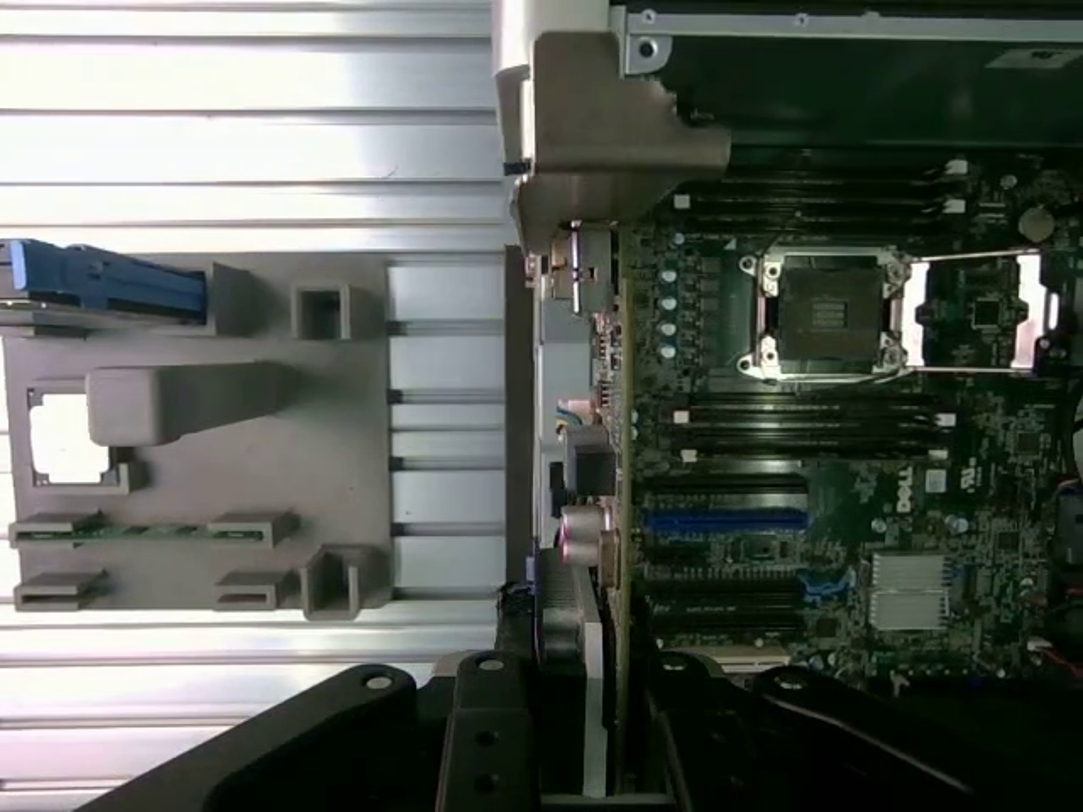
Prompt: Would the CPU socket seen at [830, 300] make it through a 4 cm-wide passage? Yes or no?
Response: No

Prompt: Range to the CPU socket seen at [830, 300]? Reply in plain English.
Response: The distance between the lens and the CPU socket seen at [830, 300] is 36.8 cm.

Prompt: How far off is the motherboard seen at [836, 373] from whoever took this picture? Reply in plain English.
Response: The motherboard seen at [836, 373] sits 37.3 cm from the camera.

